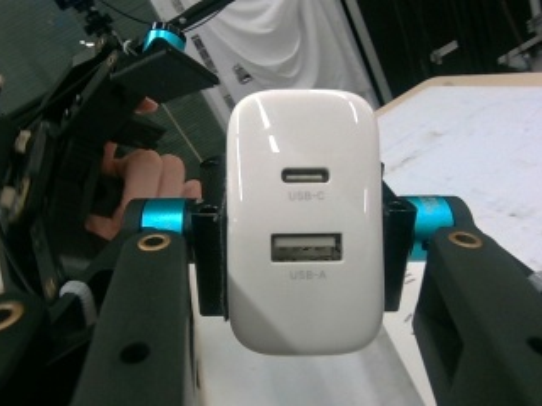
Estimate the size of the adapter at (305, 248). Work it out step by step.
Actual size ~ 6.0 cm
Endpoints: (305, 90), (305, 354)
Size in the image = 354 - 90 = 264 px
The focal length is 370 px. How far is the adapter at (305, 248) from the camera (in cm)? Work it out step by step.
Distance from the camera = focal length * actual size / size in the image = 370 * 6.0 / 264 = 8.4 cm
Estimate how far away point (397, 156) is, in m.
0.489
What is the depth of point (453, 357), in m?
0.069
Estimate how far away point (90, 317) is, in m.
0.071
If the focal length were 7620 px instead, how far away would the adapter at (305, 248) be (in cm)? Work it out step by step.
Distance from the camera = focal length * actual size / size in the image = 7620 * 6.0 / 264 = 173.2 cm
